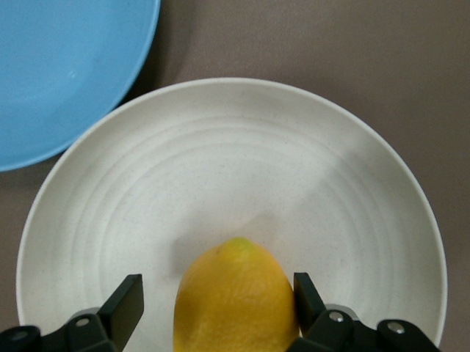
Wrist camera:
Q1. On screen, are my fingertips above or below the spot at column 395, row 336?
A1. Above.

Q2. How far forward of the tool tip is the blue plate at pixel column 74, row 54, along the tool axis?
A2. 0.9 cm.

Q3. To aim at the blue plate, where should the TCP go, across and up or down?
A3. Left by 8.0 cm, up by 12.8 cm.

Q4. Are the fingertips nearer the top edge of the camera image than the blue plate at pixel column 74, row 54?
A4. No.

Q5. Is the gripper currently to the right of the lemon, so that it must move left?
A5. No.

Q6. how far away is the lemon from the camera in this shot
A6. 12.1 cm.

